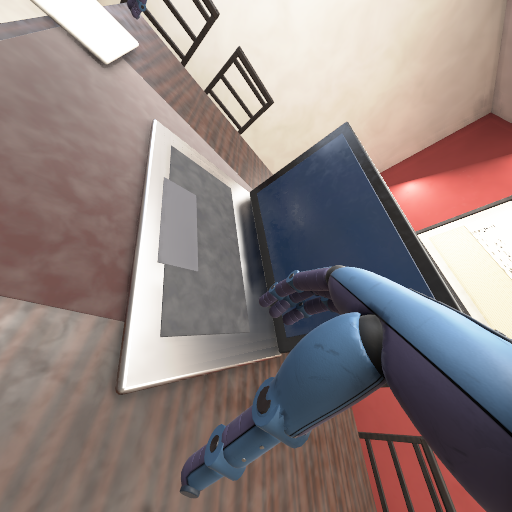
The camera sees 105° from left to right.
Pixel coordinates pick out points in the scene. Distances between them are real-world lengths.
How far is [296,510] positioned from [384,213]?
0.811 metres

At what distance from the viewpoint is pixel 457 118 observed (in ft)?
8.731

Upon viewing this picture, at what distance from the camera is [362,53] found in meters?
2.132

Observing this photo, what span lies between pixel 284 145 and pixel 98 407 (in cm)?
328.0

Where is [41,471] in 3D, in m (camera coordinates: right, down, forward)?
(-0.259, 0.260, 0.235)

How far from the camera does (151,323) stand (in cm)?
37.5

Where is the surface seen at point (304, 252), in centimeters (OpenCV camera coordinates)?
(16.9, -1.2, 67.8)

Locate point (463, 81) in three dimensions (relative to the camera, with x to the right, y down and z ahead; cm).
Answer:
(249.3, -209.6, 234.3)

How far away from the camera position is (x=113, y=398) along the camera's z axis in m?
0.310

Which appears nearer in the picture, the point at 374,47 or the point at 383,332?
the point at 383,332

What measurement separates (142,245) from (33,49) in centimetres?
48.8

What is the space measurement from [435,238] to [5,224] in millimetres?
3187

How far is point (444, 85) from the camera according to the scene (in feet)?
7.776

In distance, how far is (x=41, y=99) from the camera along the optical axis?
0.397 m

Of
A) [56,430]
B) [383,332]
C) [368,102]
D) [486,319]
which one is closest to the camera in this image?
[383,332]

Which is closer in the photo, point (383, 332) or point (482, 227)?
point (383, 332)

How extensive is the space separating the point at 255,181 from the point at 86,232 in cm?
92.9

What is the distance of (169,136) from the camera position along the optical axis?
25.21 inches

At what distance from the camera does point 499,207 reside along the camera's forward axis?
6.766 ft

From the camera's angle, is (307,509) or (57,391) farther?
(307,509)

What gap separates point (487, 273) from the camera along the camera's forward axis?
189.1cm

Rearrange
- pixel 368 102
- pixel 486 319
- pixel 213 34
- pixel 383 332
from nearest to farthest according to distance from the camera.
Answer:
pixel 383 332 < pixel 486 319 < pixel 213 34 < pixel 368 102

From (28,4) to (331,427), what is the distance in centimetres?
297.2
